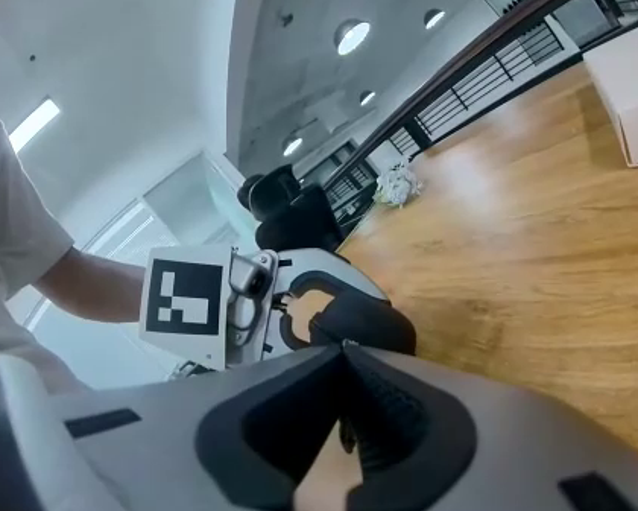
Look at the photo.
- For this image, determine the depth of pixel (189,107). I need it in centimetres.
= 199.5
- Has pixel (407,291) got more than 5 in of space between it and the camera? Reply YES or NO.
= YES
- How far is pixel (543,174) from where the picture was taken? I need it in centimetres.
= 19.7
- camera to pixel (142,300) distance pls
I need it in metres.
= 0.143
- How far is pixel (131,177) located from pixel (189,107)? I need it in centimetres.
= 102.3
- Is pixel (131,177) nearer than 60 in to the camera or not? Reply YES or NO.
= NO
